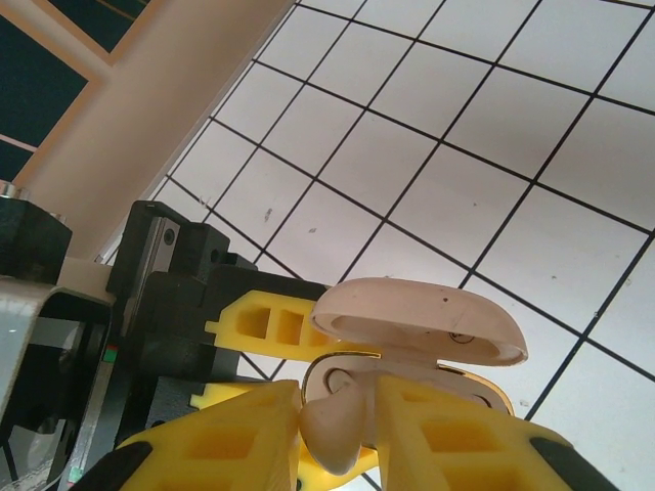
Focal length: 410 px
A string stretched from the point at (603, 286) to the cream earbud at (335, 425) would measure 0.325m.
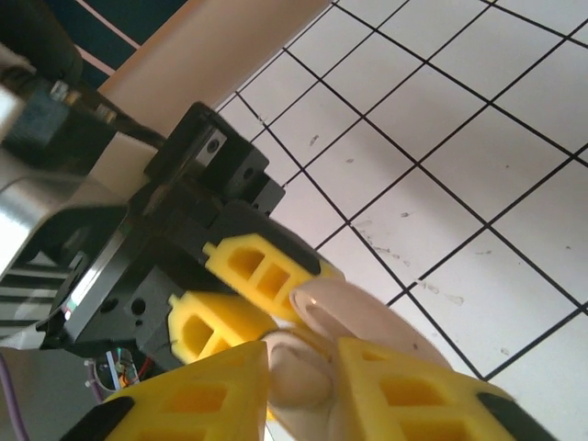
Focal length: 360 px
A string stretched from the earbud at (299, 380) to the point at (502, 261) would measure 0.308m.
